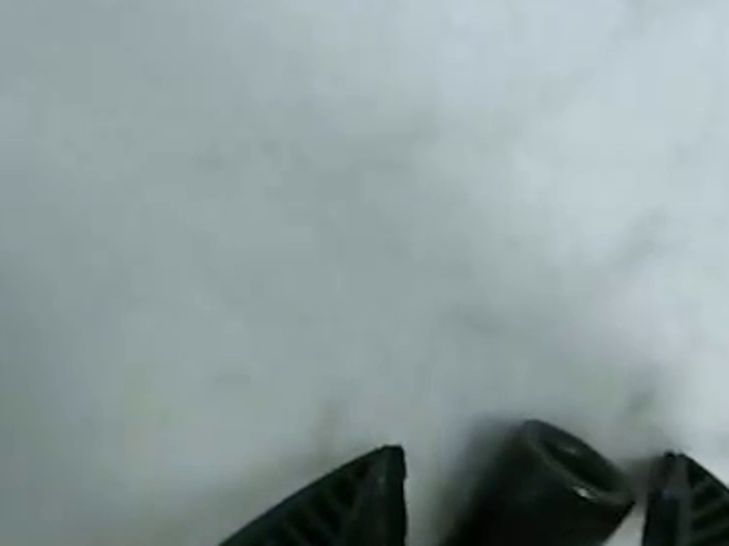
Along the camera's viewing axis, pixel (571, 364) is one hundred fourteen millimetres out.
Along the camera's viewing axis, pixel (543, 344) is one hundred fourteen millimetres out.
Along the camera's viewing axis, pixel (88, 76) is one hundred twenty millimetres out.
Along the camera's viewing axis, pixel (507, 80) is one hundred nine millimetres out.
Along the camera's viewing axis, pixel (56, 358) is one hundred twenty-eight millimetres out.
Along the camera's viewing axis, pixel (666, 481) is one hundred six millimetres out.
From the look of it, pixel (128, 312) is one hundred twenty-five millimetres from the camera.
